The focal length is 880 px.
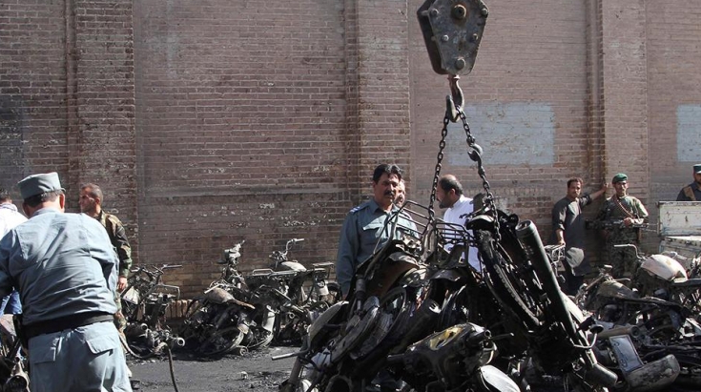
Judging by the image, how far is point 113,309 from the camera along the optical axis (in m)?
4.64

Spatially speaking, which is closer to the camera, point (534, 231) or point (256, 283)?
point (534, 231)

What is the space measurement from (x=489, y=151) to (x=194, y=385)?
627 centimetres

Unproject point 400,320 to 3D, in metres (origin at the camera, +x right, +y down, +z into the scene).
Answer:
(0.29, 0.74, 5.17)

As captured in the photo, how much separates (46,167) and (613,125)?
8.14 m

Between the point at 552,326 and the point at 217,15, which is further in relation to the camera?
the point at 217,15

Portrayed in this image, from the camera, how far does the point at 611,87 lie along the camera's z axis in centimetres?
1326

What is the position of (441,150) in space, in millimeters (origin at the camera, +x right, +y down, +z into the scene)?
(553, -279, 5400)

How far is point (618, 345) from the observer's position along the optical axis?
23.6 ft

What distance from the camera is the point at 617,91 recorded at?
1329 centimetres

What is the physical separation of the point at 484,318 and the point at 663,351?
375cm

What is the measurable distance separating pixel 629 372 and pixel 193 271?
630 cm

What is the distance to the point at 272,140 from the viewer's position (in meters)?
12.0

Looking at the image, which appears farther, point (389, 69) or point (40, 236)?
point (389, 69)

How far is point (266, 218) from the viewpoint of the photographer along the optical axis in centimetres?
1194

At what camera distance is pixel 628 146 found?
1331 cm

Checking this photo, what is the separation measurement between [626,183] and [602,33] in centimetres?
226

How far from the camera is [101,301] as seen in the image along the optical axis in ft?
14.9

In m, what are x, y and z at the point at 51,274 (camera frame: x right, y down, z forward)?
(-1.55, 0.40, 4.47)

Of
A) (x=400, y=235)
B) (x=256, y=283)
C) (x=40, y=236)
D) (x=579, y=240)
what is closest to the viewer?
(x=40, y=236)

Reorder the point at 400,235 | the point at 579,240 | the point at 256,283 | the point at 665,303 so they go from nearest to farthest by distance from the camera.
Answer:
the point at 400,235, the point at 665,303, the point at 256,283, the point at 579,240

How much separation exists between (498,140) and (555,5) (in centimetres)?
223

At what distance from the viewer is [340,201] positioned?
1223cm
